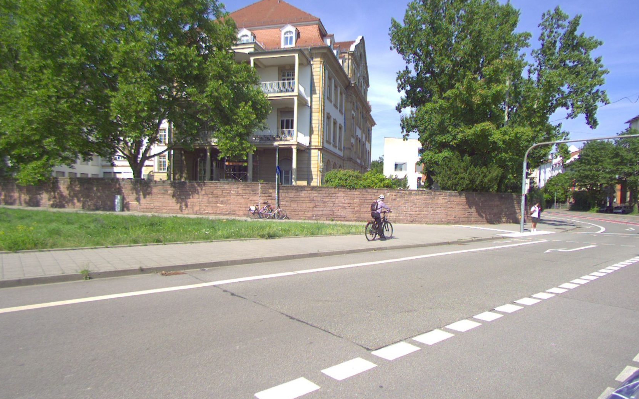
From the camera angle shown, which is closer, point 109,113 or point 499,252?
point 499,252

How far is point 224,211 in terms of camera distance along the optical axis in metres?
25.4

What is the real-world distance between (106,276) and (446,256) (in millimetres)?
8805

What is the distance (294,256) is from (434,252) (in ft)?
16.0

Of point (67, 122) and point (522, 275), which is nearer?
point (522, 275)

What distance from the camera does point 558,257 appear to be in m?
11.4

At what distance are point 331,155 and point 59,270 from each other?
34.8 metres

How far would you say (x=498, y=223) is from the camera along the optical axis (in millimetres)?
28803

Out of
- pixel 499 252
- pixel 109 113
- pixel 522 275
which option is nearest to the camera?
pixel 522 275

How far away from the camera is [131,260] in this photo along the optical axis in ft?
28.3

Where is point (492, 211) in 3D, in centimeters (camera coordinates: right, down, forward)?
(1302, 86, 2863)

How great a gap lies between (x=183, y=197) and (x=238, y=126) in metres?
6.03

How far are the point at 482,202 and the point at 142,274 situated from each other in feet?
83.7

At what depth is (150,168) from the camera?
225 ft

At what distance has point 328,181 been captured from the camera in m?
25.4

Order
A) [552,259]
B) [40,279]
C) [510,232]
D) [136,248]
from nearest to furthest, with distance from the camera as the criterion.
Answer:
[40,279] → [136,248] → [552,259] → [510,232]

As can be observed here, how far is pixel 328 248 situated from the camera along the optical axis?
11.7 meters

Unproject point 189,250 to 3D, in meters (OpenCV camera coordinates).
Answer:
(-3.52, 1.32, 10.27)

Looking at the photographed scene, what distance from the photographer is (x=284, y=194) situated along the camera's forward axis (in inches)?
979

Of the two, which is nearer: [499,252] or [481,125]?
[499,252]

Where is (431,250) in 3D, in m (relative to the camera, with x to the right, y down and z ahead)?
(3.78, 1.66, 12.80)

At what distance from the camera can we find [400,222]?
83.8 ft

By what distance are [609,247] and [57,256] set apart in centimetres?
1863
